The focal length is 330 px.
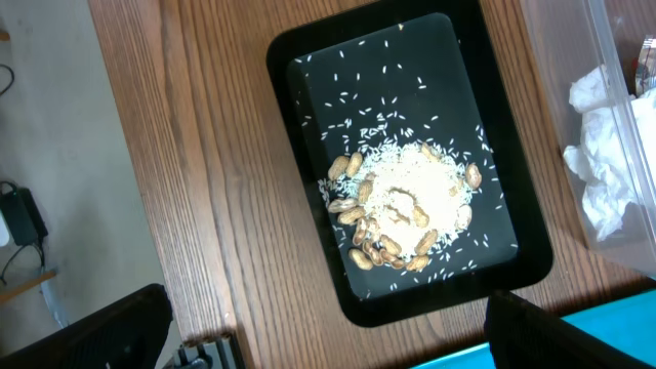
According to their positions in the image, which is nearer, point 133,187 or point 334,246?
point 334,246

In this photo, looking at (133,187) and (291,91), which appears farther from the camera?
(133,187)

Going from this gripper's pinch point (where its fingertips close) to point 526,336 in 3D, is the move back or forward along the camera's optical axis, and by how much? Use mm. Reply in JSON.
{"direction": "back", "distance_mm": 18}

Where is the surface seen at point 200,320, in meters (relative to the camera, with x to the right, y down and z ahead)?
(-0.133, 0.139, 0.343)

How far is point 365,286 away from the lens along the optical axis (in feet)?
1.085

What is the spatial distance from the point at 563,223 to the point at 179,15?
43.0 centimetres

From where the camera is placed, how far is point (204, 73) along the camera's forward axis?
334 mm

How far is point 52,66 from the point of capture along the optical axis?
1.165 m

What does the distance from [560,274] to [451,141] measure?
16.5 centimetres

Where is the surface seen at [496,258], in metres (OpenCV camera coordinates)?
(0.162, 0.071, 0.321)

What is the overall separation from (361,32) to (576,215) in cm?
27.0

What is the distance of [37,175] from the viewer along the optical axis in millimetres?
1186

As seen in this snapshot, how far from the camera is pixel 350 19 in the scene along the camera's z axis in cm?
29.7

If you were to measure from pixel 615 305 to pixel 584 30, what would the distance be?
0.254 metres

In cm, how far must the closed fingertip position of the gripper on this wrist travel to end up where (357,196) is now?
22.9

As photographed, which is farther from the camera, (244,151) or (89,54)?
(89,54)

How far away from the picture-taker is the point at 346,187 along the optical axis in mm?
323

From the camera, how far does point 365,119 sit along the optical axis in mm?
323

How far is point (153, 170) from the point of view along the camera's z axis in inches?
13.45

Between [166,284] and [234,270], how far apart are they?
0.075 metres

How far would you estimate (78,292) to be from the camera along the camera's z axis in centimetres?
118.5

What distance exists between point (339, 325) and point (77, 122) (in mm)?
1276

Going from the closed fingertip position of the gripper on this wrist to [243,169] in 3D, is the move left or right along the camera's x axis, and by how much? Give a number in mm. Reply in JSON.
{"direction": "left", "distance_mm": 85}

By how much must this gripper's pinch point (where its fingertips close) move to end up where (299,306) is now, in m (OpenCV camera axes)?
(-0.028, 0.089, 0.240)

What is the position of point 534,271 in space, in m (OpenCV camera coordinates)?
(0.188, 0.078, 0.302)
